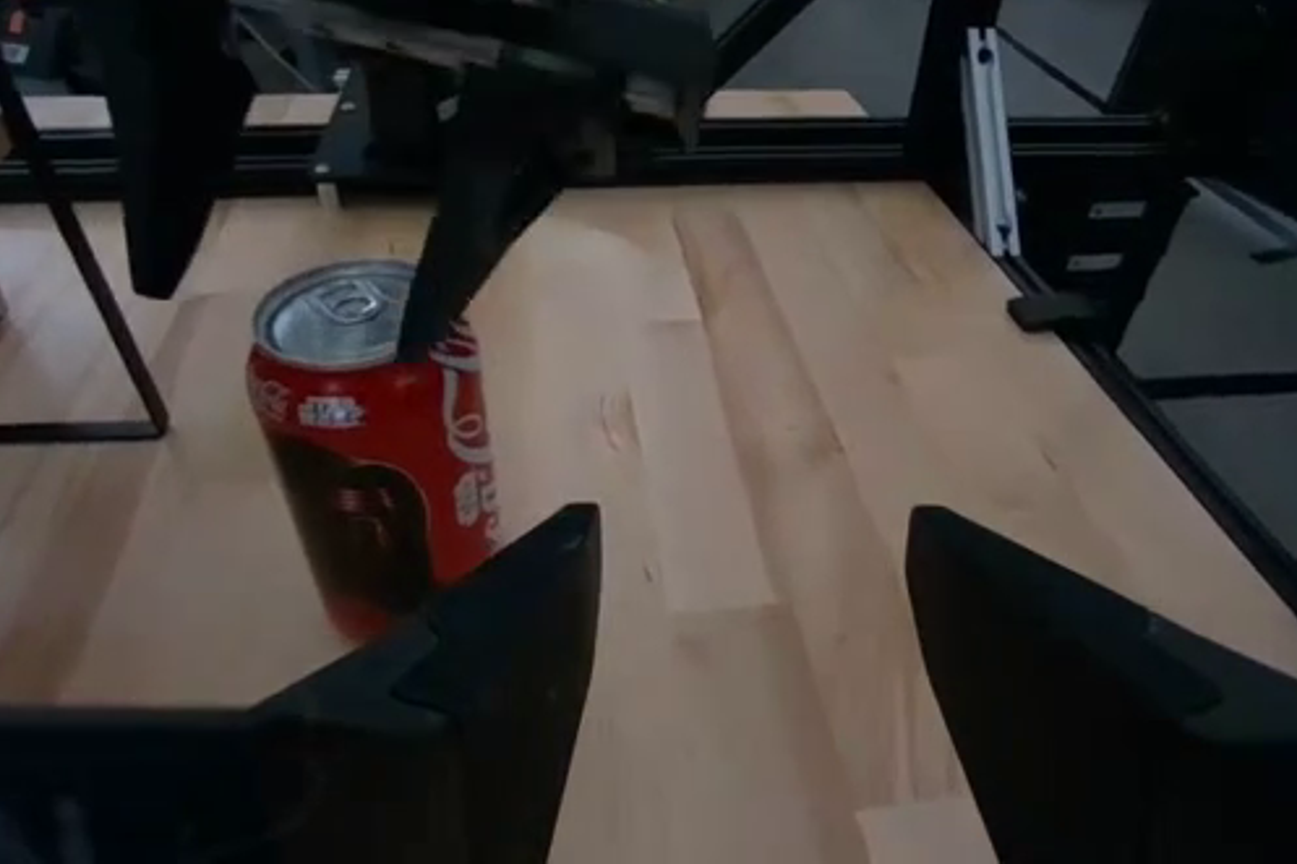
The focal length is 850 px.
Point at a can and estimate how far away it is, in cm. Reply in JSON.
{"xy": [374, 421], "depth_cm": 22.8}
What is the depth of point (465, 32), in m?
0.207
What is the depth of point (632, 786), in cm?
26.0
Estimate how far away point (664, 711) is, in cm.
28.1
